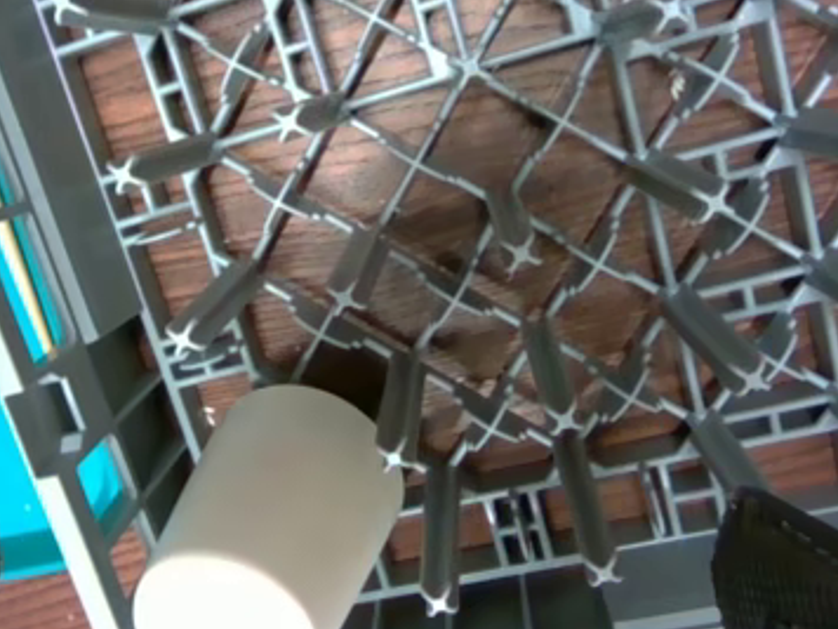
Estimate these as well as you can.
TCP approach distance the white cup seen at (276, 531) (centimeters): 9.5
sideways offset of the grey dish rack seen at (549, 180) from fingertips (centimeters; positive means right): 7.5
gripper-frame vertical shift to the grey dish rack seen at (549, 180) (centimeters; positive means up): -2.7
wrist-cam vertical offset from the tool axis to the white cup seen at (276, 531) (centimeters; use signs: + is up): -9.6
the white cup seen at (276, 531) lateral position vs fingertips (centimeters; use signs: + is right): -2.2
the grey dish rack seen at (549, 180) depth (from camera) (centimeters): 29.3
